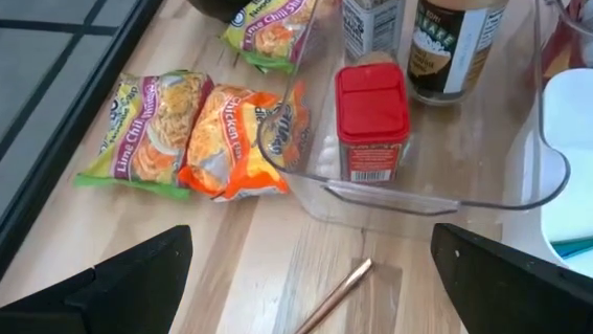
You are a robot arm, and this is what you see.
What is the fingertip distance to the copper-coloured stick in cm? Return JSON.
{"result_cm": 17.2}
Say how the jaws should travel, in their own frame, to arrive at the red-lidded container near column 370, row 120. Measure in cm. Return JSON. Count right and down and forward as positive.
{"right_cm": 4.6, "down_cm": -1.5, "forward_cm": 13.0}
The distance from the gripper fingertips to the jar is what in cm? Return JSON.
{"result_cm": 21.0}
